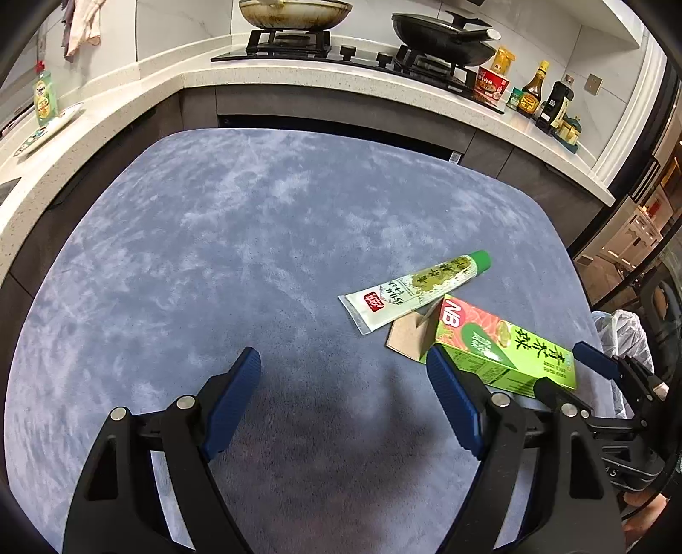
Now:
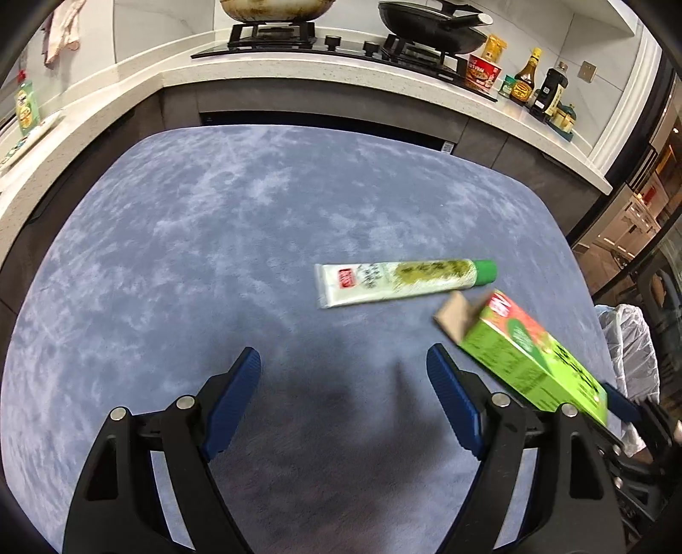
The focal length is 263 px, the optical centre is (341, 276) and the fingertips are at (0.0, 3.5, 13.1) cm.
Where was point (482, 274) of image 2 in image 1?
[481, 265]
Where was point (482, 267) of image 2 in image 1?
[480, 260]
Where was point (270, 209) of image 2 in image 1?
[291, 207]
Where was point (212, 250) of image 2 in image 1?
[238, 241]
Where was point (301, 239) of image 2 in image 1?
[320, 235]
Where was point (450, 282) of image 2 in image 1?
[459, 279]
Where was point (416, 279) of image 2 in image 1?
[432, 286]
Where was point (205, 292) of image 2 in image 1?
[232, 277]
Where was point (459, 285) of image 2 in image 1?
[465, 279]
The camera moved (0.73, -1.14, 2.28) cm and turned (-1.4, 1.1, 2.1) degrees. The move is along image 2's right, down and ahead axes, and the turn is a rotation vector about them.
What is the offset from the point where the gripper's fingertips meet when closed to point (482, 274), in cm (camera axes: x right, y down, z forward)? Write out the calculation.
In image 1: (481, 265)
Lens distortion: too large to triangulate
Depth by eye ≈ 18.4 cm
Right of the camera ≈ 11.0 cm
Down from the camera ≈ -0.2 cm
From the fingertips = (right, down, depth) - fingertips = (11.0, -0.2, 18.4) - (0.0, 3.5, 13.1) = (11.0, -3.7, 5.3) cm
Would closing now pinch that exact spot? no
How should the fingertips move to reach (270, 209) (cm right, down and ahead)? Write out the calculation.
In image 1: (291, 207)
Lens distortion: too large to triangulate
Depth by eye ≈ 21.4 cm
Right of the camera ≈ -6.1 cm
Down from the camera ≈ -5.8 cm
From the fingertips = (right, down, depth) - fingertips = (-6.1, -5.8, 21.4) - (0.0, 3.5, 13.1) = (-6.1, -9.3, 8.3) cm
Would closing now pinch that exact spot? no
